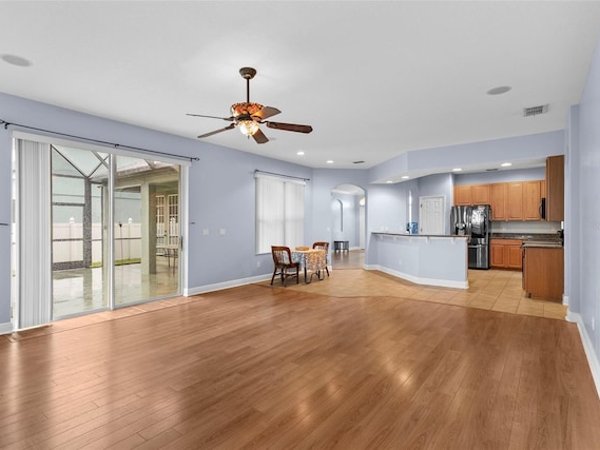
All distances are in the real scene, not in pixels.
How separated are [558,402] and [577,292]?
2626mm

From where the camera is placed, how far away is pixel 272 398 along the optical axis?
249 centimetres

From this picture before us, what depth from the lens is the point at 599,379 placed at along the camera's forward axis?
8.71 ft

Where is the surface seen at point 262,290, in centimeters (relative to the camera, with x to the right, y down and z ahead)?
(-75, 129, 651)

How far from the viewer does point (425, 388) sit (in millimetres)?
2650

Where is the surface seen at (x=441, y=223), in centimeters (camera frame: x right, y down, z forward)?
(409, -3, 972)

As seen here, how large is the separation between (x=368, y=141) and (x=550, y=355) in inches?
171

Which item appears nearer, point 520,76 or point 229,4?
point 229,4

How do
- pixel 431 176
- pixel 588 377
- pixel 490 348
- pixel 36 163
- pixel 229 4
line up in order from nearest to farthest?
1. pixel 229 4
2. pixel 588 377
3. pixel 490 348
4. pixel 36 163
5. pixel 431 176

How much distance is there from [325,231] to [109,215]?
18.5 ft

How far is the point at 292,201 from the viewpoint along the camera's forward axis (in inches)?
335

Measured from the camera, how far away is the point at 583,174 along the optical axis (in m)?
3.72

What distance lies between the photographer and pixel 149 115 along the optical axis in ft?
15.7

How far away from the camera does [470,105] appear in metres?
4.46

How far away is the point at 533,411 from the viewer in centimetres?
234

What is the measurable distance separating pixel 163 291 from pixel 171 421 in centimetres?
400

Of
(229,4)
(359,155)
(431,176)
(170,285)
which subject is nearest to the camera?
(229,4)

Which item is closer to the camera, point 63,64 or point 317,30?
point 317,30

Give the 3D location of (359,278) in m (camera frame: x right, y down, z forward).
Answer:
(1.37, 1.26, 7.79)

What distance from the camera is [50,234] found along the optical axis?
4.32 meters

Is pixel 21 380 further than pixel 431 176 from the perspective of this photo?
No

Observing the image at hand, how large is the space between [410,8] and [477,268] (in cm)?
846

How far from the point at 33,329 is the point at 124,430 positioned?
297 centimetres
